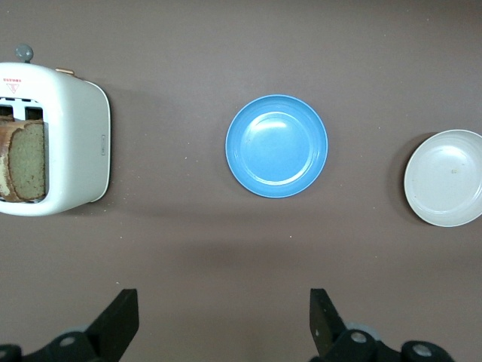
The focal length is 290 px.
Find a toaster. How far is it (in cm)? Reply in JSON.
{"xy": [71, 105], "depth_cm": 43.4}
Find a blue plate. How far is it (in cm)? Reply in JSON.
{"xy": [276, 139], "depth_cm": 58.0}
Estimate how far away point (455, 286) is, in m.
0.64
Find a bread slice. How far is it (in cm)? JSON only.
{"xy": [22, 145], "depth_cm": 37.6}
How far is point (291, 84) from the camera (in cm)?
57.5
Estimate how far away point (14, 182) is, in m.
0.36
